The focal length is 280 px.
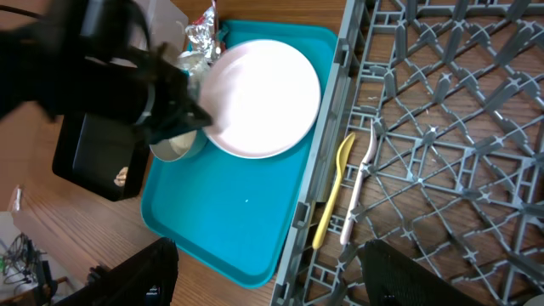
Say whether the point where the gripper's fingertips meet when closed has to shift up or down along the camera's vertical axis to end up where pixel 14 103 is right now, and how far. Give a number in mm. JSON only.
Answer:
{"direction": "up", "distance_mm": 73}

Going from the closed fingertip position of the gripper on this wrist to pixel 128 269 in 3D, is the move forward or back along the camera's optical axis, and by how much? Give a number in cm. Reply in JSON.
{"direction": "back", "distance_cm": 2.6}

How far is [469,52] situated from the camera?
330mm

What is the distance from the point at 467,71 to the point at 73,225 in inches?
32.33

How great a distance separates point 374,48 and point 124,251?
594 mm

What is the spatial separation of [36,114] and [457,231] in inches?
39.28

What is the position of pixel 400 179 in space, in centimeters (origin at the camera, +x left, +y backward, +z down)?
(-16.3, -34.1, 3.5)

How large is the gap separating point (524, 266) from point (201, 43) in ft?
1.734

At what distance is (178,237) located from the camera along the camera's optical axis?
1.637 ft

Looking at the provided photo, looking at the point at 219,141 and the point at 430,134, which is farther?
the point at 219,141

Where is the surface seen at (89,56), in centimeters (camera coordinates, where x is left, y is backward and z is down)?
(17.2, -26.0, -9.1)

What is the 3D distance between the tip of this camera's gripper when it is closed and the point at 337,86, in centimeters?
25.8

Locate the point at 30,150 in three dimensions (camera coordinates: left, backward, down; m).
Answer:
(0.681, -0.775, -0.004)

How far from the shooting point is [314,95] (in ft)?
1.330

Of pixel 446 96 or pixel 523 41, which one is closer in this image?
pixel 523 41

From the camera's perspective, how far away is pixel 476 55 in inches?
12.84

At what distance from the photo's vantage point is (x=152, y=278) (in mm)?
77

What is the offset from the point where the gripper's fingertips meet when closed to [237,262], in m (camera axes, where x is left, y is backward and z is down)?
(0.052, -0.348, 0.143)

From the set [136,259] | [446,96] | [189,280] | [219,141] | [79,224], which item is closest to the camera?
[136,259]

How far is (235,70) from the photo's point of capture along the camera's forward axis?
18.45 inches

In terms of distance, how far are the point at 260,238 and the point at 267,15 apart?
37.5 centimetres

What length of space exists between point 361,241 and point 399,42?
25.6 centimetres

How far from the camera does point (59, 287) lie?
6.523 feet

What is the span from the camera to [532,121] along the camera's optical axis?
29.1cm

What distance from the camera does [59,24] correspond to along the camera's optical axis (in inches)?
9.02

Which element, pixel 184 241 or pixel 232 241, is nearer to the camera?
pixel 232 241

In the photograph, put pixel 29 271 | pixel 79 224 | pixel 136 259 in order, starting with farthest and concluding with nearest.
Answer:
pixel 29 271 → pixel 79 224 → pixel 136 259
